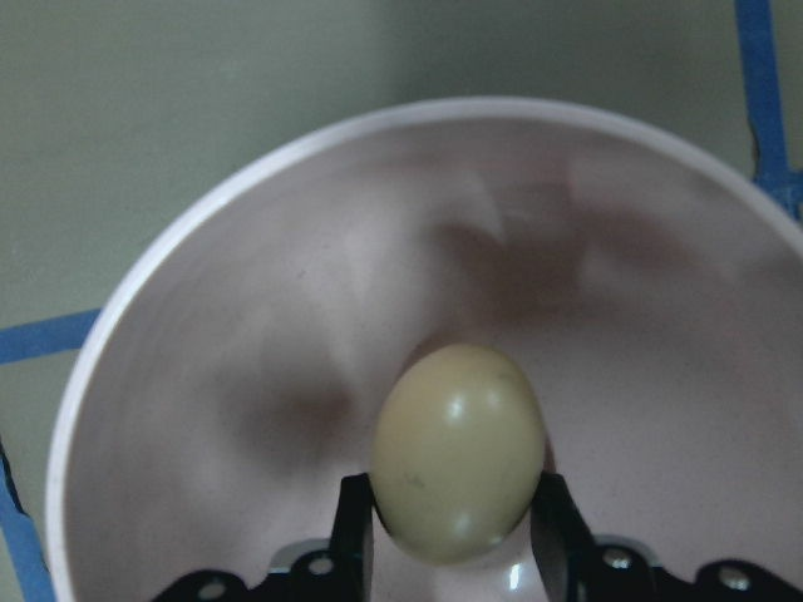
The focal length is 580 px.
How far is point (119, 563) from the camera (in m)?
0.11
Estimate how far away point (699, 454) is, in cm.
13.9
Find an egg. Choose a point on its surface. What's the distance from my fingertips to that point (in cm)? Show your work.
Where the fingertips would meet: at (450, 511), depth ≈ 16.0 cm
Egg: at (458, 450), depth ≈ 13.0 cm
Ahead = object depth - fingertip depth = 13.0 - 16.0 = -3.0 cm
Right of the fingertips ≈ 0.0 cm
Down from the fingertips ≈ -2.4 cm
Straight-line distance = √(ahead² + right² + down²) = √((-3.0)² + 0.0² + (-2.4)²) = 3.8 cm
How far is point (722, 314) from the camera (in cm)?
12.1
